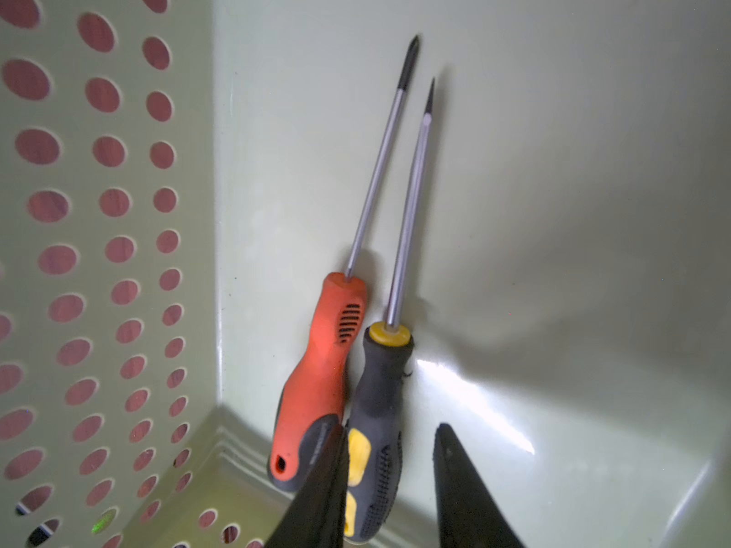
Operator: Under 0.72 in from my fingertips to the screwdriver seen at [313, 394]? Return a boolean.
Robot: False
